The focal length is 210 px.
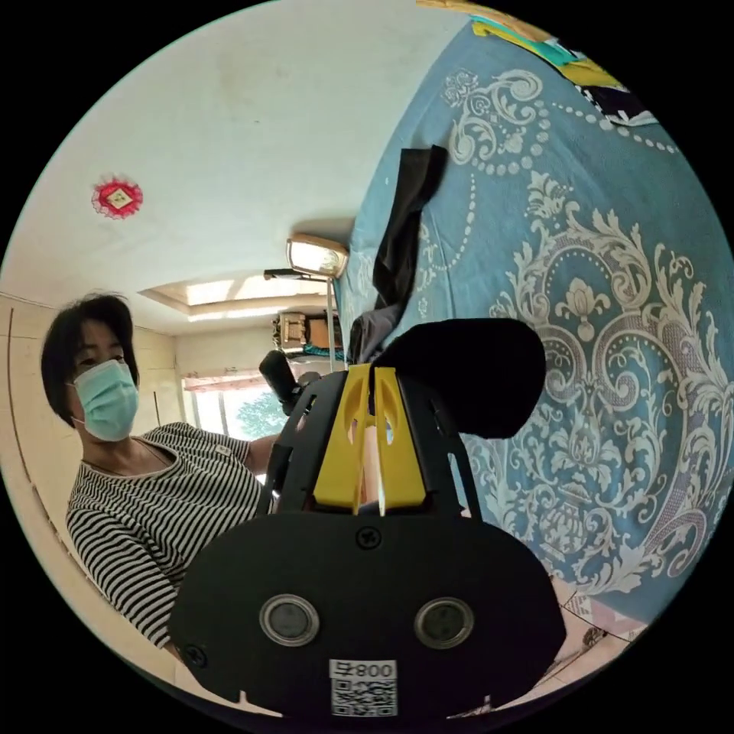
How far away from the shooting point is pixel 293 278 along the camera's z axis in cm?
155.8

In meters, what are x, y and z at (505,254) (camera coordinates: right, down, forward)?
(0.181, -0.157, 0.226)

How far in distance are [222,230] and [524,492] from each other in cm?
145.0

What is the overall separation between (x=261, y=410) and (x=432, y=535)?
13.211 feet

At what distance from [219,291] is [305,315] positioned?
3.870 ft

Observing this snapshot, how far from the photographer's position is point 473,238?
27.6 centimetres

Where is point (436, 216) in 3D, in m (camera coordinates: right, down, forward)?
(0.136, -0.313, 0.352)

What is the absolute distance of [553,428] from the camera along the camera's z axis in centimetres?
18.3

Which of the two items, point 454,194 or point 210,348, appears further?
point 210,348

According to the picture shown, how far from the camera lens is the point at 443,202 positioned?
1.053 ft

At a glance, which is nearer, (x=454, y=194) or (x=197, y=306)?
(x=454, y=194)

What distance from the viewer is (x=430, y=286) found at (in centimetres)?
42.0

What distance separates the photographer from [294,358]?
284.7 centimetres

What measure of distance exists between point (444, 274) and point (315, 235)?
3.202ft

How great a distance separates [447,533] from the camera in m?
0.045

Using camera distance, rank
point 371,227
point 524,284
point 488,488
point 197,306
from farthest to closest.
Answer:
point 197,306
point 371,227
point 488,488
point 524,284

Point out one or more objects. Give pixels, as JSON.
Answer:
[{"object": "striped shirt", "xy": [153, 496]}]

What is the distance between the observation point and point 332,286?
140.1 centimetres
